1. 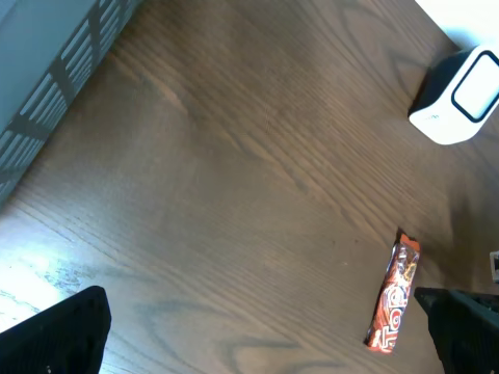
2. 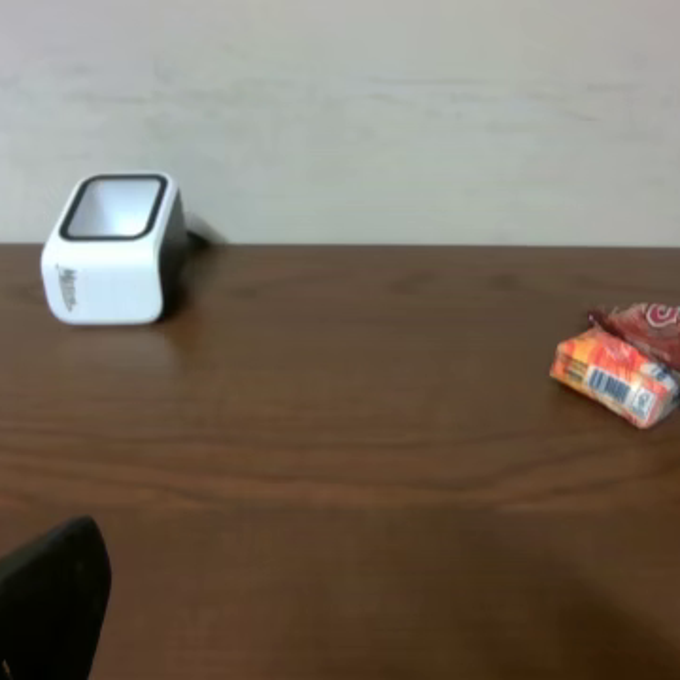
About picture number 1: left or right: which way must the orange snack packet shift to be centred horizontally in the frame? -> Left.
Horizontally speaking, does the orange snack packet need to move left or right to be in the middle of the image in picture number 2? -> Left.
